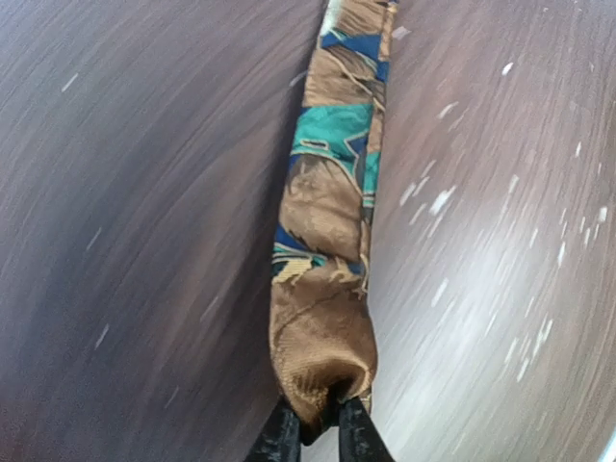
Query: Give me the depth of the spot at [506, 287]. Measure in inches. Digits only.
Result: 5.3
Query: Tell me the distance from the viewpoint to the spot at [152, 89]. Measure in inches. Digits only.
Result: 5.8
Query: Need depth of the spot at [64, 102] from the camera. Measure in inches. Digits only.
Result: 5.9
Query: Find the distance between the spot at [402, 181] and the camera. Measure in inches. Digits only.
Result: 5.6
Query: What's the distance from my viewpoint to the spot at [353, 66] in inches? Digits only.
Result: 5.7
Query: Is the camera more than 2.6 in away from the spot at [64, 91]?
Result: Yep
